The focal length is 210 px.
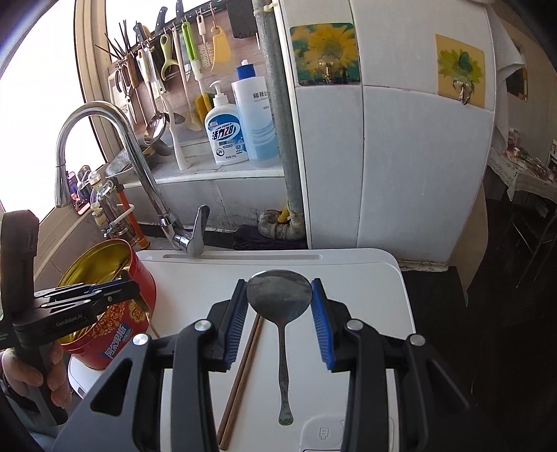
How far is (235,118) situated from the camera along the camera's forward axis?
1.283ft

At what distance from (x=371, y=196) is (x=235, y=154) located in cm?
30.1

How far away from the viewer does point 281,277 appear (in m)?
0.116

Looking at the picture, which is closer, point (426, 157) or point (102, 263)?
point (426, 157)

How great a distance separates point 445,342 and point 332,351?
32.1cm

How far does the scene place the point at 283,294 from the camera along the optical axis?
0.376 feet

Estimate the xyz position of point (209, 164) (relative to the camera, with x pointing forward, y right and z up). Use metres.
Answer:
(0.482, -0.174, 0.162)

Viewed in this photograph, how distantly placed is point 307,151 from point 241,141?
0.206 metres

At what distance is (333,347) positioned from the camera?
0.230 feet

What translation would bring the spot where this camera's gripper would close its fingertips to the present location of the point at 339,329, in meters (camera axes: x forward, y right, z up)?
(-0.051, 0.023, -0.003)

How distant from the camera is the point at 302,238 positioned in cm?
42.5

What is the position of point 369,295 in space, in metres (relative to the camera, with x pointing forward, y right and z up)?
(0.277, 0.127, -0.093)

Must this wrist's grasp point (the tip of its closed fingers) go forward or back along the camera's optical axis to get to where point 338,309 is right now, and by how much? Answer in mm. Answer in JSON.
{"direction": "back", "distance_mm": 37}

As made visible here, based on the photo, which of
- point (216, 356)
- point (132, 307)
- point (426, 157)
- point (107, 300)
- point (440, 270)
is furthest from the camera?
point (440, 270)

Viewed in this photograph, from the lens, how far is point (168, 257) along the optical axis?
0.418 meters

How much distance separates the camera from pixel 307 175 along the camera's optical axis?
0.313 meters

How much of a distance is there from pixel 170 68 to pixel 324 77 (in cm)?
42.4

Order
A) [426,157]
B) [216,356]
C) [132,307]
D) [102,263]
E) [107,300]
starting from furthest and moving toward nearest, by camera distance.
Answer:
[102,263], [132,307], [426,157], [107,300], [216,356]

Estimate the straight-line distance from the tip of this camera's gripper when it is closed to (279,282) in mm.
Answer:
17

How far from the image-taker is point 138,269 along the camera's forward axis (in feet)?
0.983

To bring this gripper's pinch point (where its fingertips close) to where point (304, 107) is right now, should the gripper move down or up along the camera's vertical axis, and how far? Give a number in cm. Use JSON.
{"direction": "up", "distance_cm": 19.6}

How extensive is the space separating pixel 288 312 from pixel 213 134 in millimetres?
418

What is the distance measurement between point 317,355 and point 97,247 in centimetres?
49.8

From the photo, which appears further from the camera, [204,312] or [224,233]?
[224,233]

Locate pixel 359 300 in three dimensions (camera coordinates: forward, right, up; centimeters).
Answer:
(27.5, 11.0, -9.8)

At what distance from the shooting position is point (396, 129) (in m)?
0.222

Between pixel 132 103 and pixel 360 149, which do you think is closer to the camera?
pixel 360 149
